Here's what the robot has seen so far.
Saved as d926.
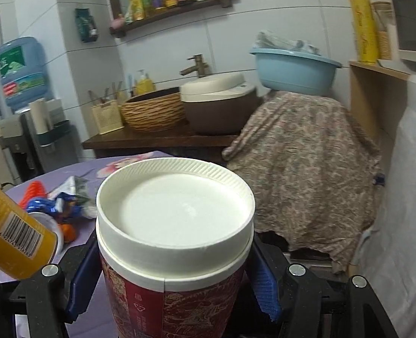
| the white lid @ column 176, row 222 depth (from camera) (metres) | 0.082 |
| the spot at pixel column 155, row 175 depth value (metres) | 0.107 |
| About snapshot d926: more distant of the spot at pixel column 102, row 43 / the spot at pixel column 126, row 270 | spot at pixel column 102, row 43 |
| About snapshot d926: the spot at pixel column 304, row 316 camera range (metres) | 0.057 |
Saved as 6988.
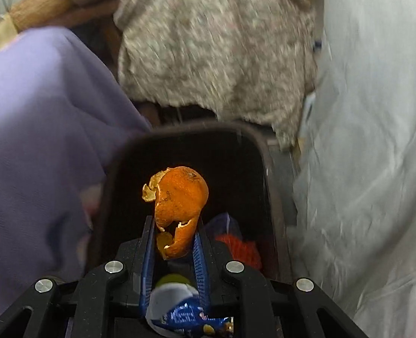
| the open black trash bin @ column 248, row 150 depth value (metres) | 0.310 |
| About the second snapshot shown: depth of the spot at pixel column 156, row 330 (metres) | 0.269 |
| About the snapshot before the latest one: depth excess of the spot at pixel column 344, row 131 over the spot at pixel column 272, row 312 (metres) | 0.562 |
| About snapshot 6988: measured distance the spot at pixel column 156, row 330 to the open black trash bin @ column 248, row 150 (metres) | 0.287 |
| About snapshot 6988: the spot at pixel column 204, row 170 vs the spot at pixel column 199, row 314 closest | spot at pixel column 199, row 314 |
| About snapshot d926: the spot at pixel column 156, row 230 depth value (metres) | 0.077 |
